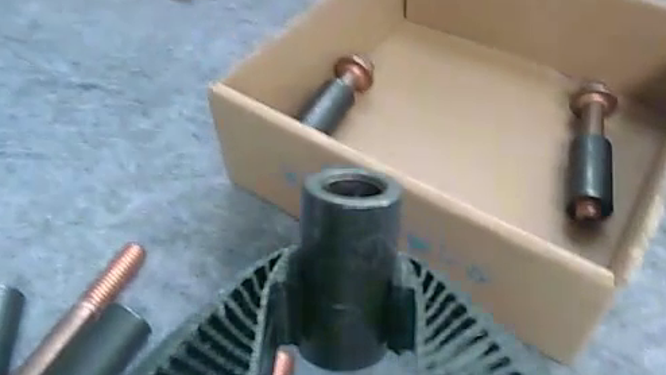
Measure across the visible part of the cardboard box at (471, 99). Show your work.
Real span ~ 16.2 cm
Opposite edges: (308, 10), (662, 204)
Apparent span = sqrt((662 - 308)**2 + (204 - 10)**2) = 404 px
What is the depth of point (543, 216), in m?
0.250
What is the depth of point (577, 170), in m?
0.249
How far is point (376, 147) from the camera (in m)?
0.276
